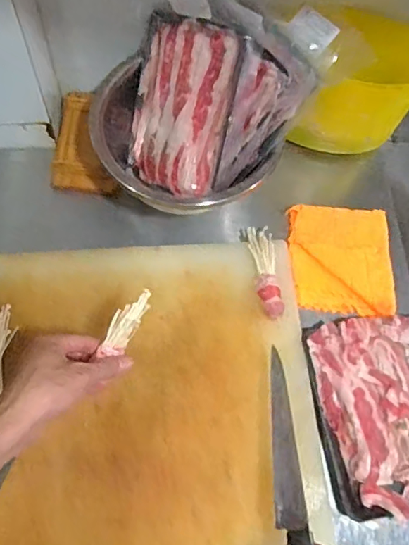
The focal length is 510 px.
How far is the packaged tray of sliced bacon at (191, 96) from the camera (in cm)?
66.4
